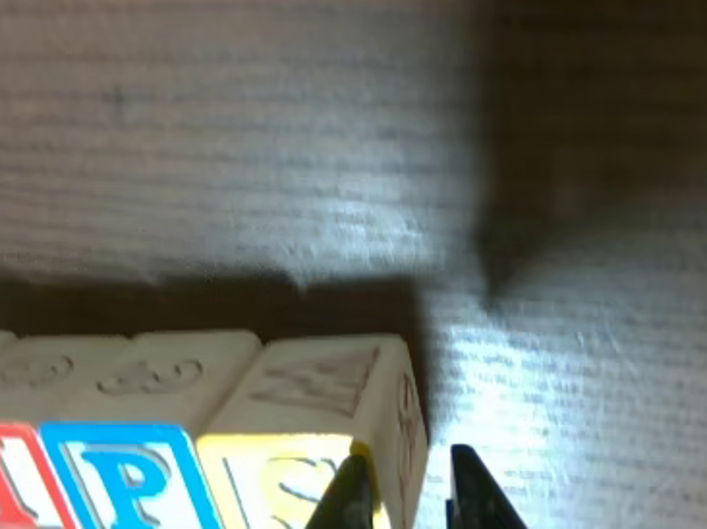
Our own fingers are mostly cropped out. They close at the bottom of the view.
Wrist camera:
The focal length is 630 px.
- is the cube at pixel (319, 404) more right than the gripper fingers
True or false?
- False.
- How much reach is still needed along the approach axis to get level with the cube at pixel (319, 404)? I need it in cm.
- Roughly 1.3 centimeters ahead of the tips.
